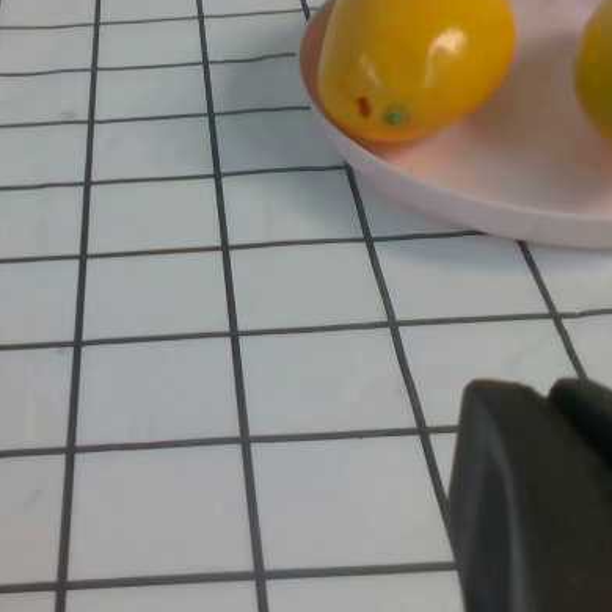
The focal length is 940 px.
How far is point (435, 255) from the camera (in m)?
0.311
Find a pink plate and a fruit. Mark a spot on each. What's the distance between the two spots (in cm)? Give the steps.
Pink plate: pixel (518, 174), depth: about 33.5 cm
Fruit: pixel (416, 32), depth: about 30.6 cm
Offset across the image: about 6.1 cm
Depth offset = 33.5 - 30.6 = 2.9 cm
Straight-line distance = sqrt(offset across the image^2 + depth offset^2) = sqrt(6.1^2 + 2.9^2) = 6.8 cm
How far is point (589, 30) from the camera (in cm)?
32.2
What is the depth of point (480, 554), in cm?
10.1
